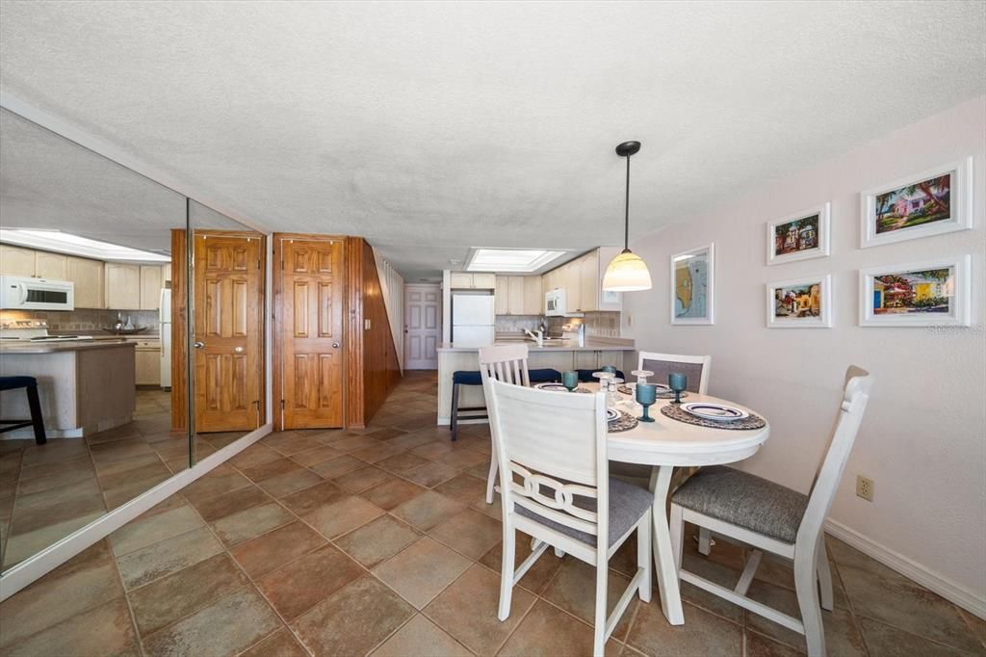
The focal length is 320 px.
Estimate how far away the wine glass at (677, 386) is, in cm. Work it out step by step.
Endpoints: (677, 372), (677, 403)
Physical size ≈ 16.7 cm
Apparent size = 403 - 372 = 31 px
Depth = focal length × physical size / apparent size = 320 × 16.7 / 31 = 172.4 cm
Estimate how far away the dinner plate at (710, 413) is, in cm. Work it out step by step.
Endpoints: (679, 406), (749, 417)
Physical size ≈ 34.3 cm
Apparent size = √((749 - 679)² + (417 - 406)²) = 71 px
Depth = focal length × physical size / apparent size = 320 × 34.3 / 71 = 154.6 cm
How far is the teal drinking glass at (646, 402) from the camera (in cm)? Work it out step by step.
Endpoints: (645, 383), (645, 422)
Physical size ≈ 17.4 cm
Apparent size = 422 - 383 = 39 px
Depth = focal length × physical size / apparent size = 320 × 17.4 / 39 = 142.8 cm
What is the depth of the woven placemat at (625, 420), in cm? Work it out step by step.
Endpoints: (607, 422), (639, 422)
Physical size ≈ 13.8 cm
Apparent size = 639 - 607 = 32 px
Depth = focal length × physical size / apparent size = 320 × 13.8 / 32 = 138.0 cm
